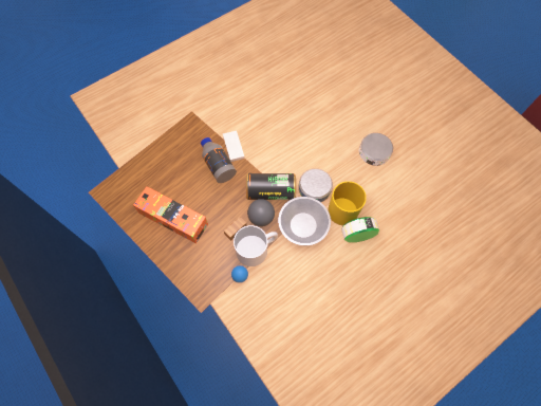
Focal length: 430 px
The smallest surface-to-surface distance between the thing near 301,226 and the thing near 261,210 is 1 centimeter.
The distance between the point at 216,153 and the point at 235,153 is 7 centimeters.
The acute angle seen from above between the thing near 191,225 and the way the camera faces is 63°.
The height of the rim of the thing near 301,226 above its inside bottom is 3 centimeters.
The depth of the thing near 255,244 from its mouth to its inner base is 7 centimeters.
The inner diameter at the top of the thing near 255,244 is 7 centimeters.
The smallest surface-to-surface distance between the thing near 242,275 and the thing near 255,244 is 1 centimeter.
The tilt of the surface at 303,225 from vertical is 90°.
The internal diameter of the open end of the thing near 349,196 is 7 centimeters.
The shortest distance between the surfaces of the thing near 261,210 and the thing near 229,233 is 1 centimeter.
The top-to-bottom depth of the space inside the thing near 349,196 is 9 centimeters.
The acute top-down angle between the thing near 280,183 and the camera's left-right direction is 0°.
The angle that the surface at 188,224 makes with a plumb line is 90°.
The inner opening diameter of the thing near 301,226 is 12 centimeters.
